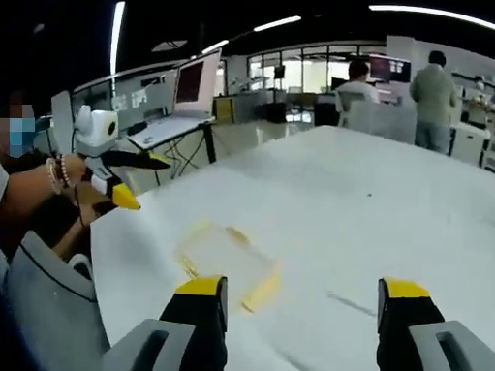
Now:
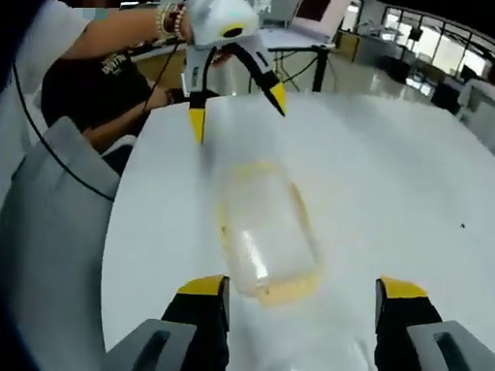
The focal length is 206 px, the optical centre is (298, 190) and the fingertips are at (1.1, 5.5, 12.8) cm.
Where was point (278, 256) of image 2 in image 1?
[245, 278]
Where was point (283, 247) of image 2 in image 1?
[245, 271]
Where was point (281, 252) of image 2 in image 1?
[245, 274]
